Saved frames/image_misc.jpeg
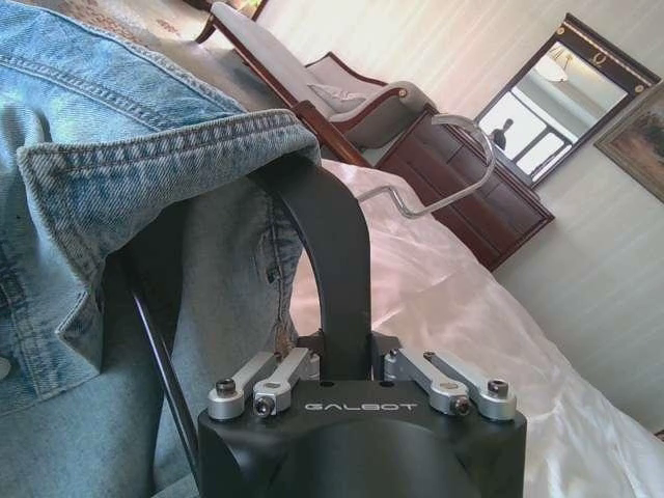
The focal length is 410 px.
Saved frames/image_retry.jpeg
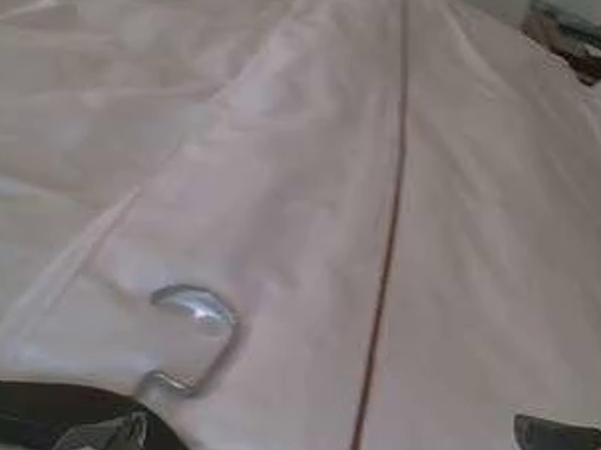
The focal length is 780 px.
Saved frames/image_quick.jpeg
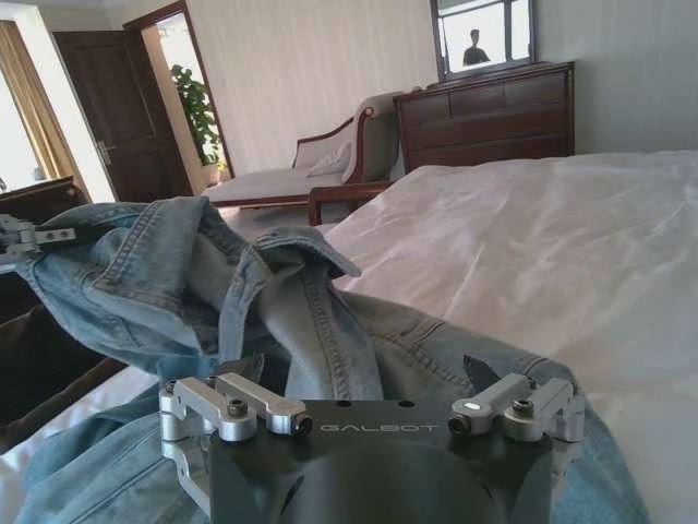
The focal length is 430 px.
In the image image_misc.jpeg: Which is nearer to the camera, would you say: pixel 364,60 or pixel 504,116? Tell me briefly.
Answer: Pixel 504,116 is in front.
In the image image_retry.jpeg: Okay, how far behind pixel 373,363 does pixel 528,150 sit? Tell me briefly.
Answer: My estimate is 0.36 metres.
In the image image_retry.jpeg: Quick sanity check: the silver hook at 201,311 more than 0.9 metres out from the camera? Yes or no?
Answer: no
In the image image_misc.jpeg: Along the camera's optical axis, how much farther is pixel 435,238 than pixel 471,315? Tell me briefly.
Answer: Something like 0.27 metres.
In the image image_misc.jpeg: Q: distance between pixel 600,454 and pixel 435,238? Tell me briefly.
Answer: That's roughly 0.65 metres.
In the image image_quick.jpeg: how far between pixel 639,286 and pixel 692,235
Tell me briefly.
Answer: Roughly 0.24 metres.
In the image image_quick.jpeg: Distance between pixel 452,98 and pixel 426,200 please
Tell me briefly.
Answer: It comes to 2.01 metres.
